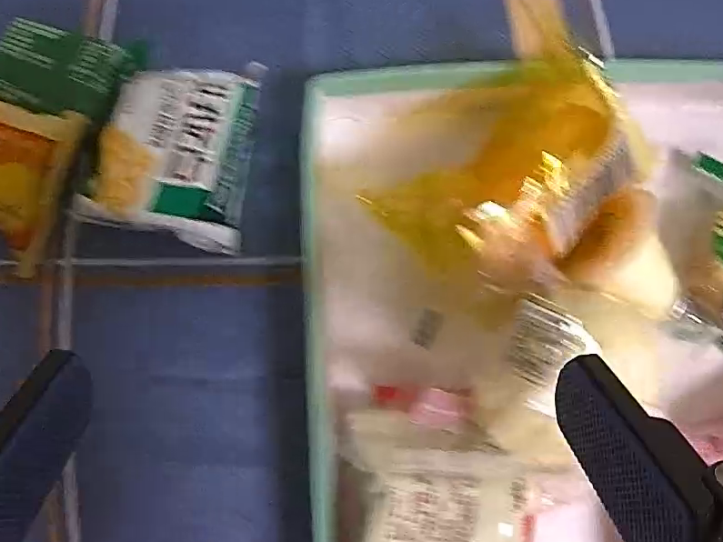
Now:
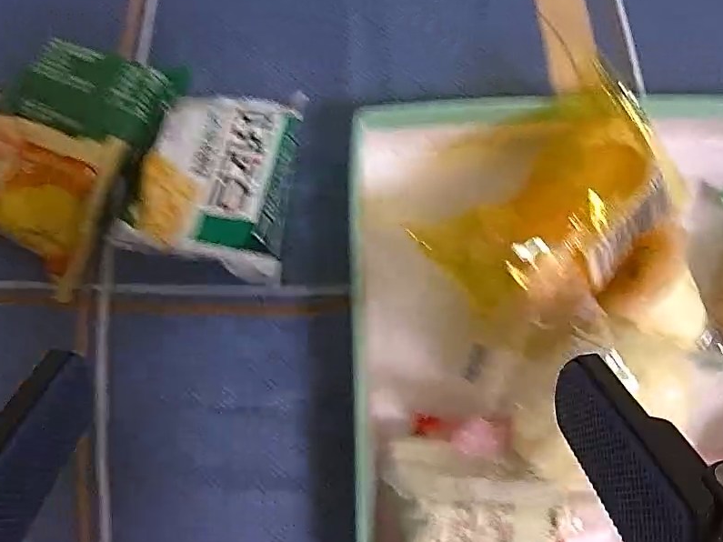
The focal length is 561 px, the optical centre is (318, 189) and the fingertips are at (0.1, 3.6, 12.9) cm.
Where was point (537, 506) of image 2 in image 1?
[499, 479]
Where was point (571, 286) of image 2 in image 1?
[527, 250]
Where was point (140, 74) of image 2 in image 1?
[100, 49]
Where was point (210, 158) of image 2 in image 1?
[167, 129]
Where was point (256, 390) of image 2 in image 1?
[214, 362]
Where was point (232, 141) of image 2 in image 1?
[188, 112]
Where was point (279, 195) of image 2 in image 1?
[236, 165]
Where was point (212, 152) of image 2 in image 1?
[168, 123]
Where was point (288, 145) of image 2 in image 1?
[245, 114]
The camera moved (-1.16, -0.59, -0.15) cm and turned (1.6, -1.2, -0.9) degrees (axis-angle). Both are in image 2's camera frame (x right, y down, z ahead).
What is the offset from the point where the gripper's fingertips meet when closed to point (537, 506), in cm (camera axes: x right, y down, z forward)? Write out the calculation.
In image 1: (499, 479)
Lens distortion: too large to triangulate
Estimated depth ≈ 14.4 cm
Right of the camera ≈ 6.8 cm
Down from the camera ≈ 9.8 cm
Offset = (right, down, depth) − fingertips = (6.8, 9.8, 14.4) − (0.1, 3.6, 12.9) = (6.7, 6.2, 1.5) cm
Is that point where the fingertips would close? no
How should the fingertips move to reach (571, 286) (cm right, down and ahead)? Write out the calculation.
In image 1: (527, 250)
Lens distortion: too large to triangulate
Estimated depth ≈ 15.3 cm
Right of the camera ≈ 7.5 cm
Down from the camera ≈ 2.9 cm
Offset = (right, down, depth) − fingertips = (7.5, 2.9, 15.3) − (0.1, 3.6, 12.9) = (7.4, -0.7, 2.4) cm
Is that point where the fingertips would close? no
